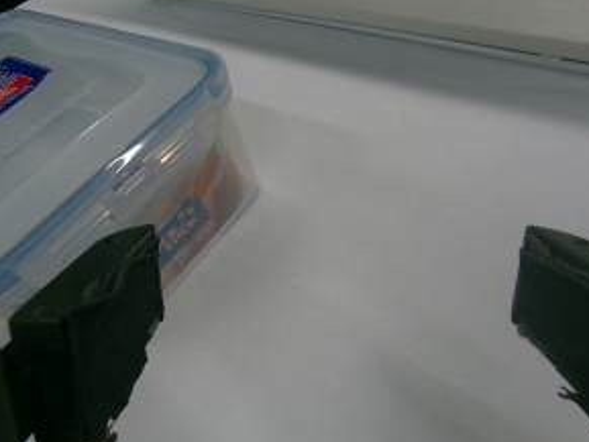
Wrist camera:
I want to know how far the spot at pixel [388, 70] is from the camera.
around 10.2 in
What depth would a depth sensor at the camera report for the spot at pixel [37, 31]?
around 8.6 in
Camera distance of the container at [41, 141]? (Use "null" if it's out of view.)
around 6.3 in
